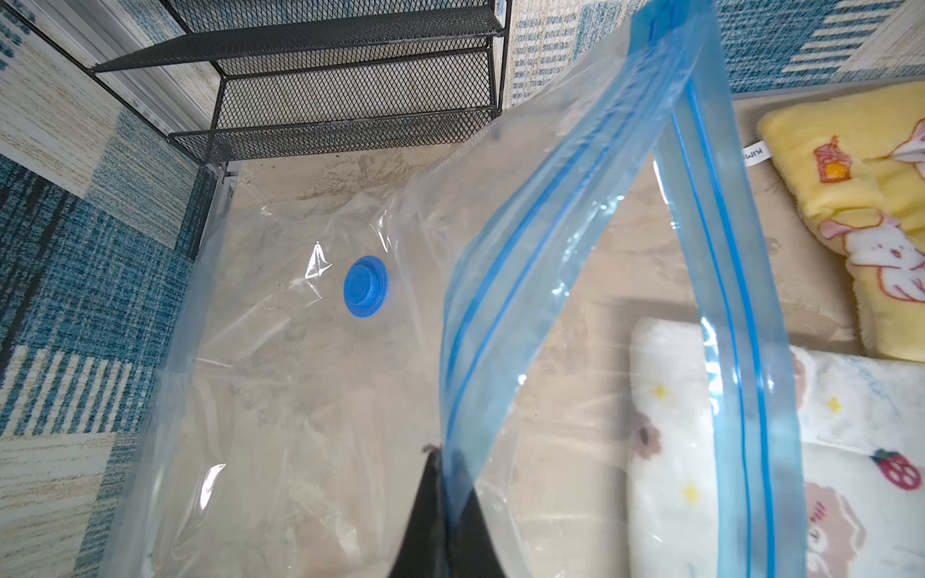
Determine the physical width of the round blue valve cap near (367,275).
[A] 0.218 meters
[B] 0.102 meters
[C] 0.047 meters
C
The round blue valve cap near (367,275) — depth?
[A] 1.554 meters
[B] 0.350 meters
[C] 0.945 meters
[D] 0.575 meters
B
